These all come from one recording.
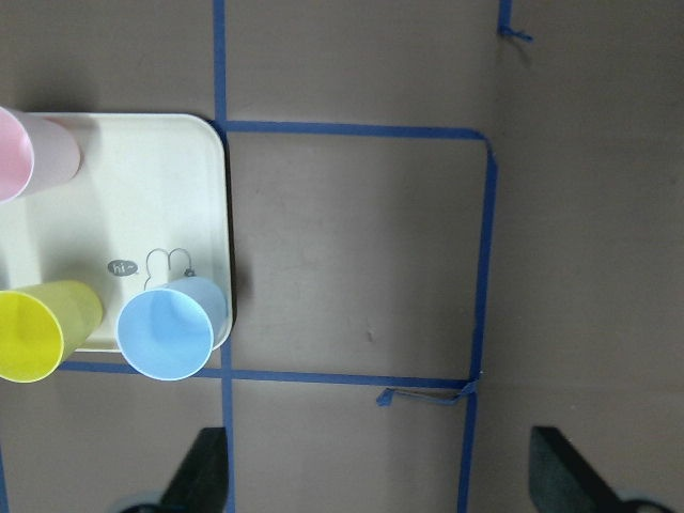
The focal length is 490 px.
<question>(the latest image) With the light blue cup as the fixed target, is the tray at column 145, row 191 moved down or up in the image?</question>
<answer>down</answer>
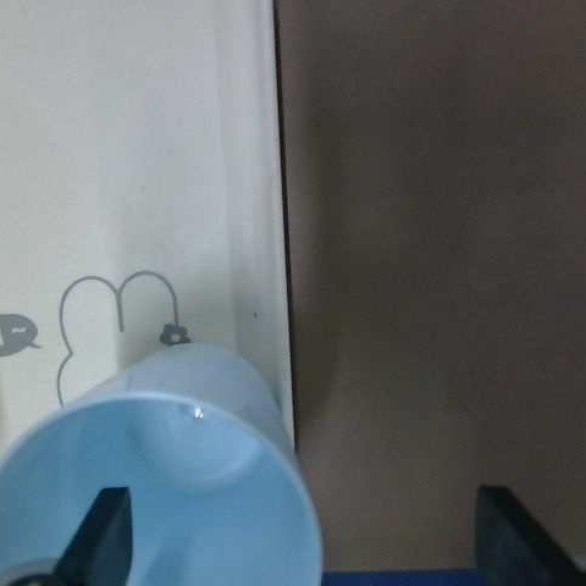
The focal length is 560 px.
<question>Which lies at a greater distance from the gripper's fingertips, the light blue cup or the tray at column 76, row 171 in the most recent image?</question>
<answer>the tray</answer>
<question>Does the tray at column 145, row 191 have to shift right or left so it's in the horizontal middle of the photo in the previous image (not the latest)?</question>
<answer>right</answer>
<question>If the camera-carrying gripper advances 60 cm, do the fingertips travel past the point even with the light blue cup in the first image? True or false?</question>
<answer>true</answer>
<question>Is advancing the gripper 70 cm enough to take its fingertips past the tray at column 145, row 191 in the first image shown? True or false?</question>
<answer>true</answer>
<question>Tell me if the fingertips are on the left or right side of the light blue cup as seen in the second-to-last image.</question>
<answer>right</answer>
